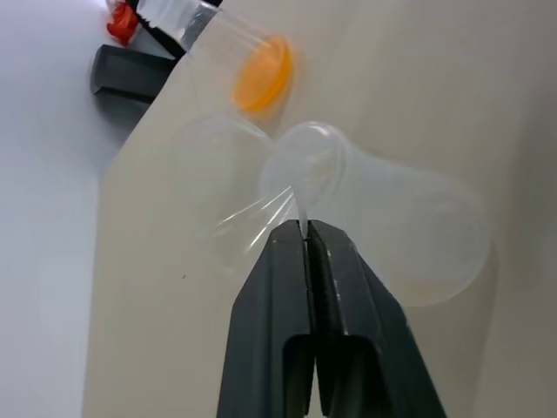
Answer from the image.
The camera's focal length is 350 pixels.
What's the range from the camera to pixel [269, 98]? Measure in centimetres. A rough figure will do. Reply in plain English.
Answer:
Close to 36 cm.
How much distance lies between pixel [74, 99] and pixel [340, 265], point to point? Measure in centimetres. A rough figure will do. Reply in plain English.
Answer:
Roughly 99 cm in a straight line.
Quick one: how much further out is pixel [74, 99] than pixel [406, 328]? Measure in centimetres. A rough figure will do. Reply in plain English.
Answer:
by 79 cm
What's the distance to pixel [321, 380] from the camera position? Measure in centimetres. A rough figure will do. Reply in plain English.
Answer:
Close to 7 cm.
